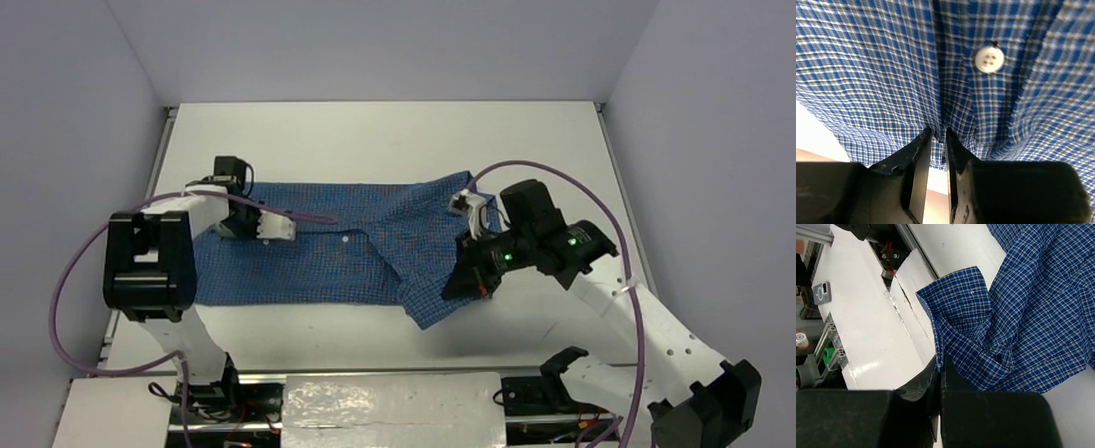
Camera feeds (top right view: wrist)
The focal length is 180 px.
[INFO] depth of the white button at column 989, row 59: 8.6 cm
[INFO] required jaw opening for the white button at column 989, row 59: 1.3 cm
